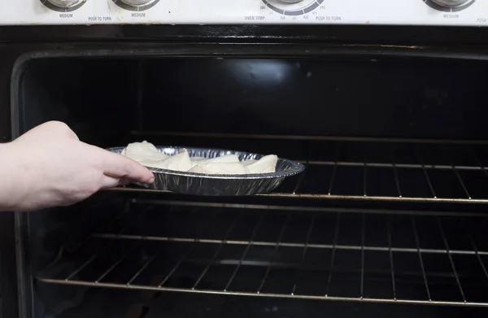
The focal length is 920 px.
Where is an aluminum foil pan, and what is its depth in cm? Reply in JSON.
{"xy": [218, 180], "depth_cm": 102.2}
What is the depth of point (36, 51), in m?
1.022
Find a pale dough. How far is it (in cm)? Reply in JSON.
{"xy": [197, 163], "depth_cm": 110.1}
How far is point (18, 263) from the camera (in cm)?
107.1
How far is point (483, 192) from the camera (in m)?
1.286
